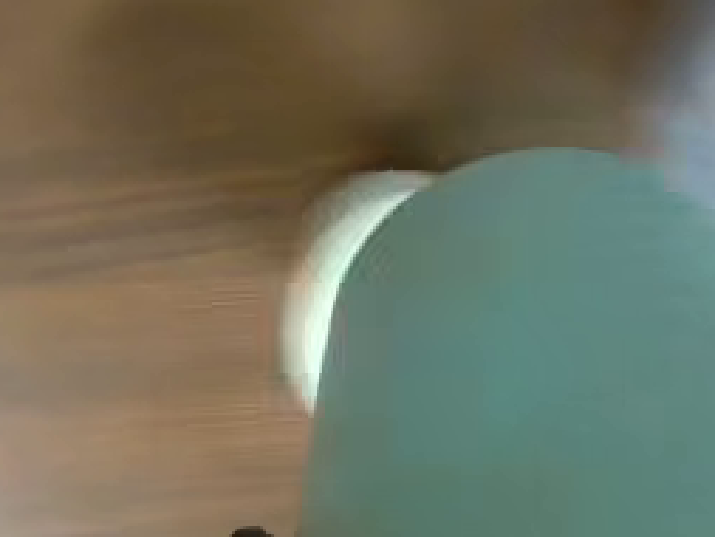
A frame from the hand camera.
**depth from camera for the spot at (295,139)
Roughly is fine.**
Roughly 12 in from the viewpoint.

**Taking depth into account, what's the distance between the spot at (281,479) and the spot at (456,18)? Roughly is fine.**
roughly 7 in

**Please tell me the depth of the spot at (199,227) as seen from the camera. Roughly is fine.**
13 in.

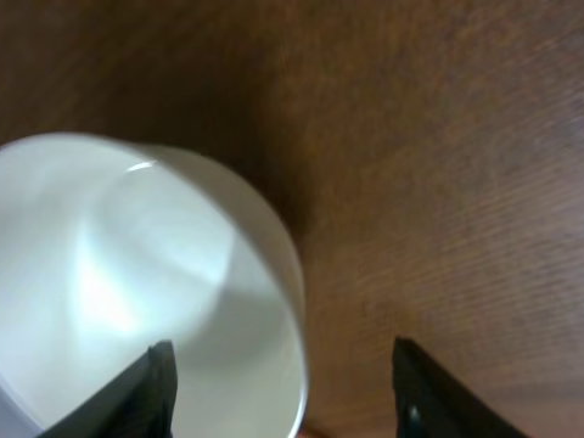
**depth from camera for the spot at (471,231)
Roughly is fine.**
Roughly 5 in from the viewpoint.

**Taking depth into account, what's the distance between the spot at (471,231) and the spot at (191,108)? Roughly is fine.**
roughly 4 in

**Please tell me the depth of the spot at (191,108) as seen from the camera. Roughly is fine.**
5 in.

